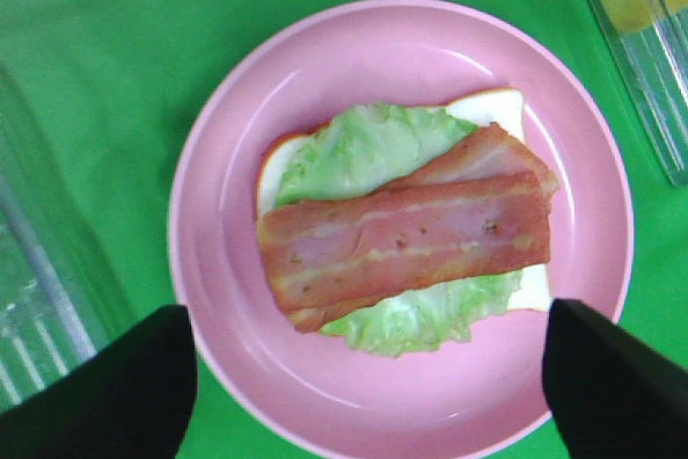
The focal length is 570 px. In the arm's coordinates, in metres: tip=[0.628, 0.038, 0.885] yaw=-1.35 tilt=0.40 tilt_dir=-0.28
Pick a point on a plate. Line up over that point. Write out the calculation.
Plate: at (418, 412)
Where the gripper would land: (304, 263)
Gap right in the picture ≈ 0.057 m
Gap up in the picture ≈ -0.073 m
Picture right, in the arm's axes = (cos(yaw), sin(yaw)) = (cos(-1.35), sin(-1.35)) = (0.219, -0.976)
Picture up, in the arm's axes = (-sin(yaw), cos(yaw)) = (0.976, 0.219)
Move = gap right × picture right + gap up × picture up = 0.057 × (0.219, -0.976) + (-0.073) × (0.976, 0.219) = (-0.059, -0.072) m
New position = tip + move = (0.628, 0.038) + (-0.059, -0.072) = (0.569, -0.034) m
Length of the move = √((-0.059)² + (-0.072)²) = 0.093 m
Lined up before moving (within 0.02 m)? 0.093 ≥ 0.02, so no
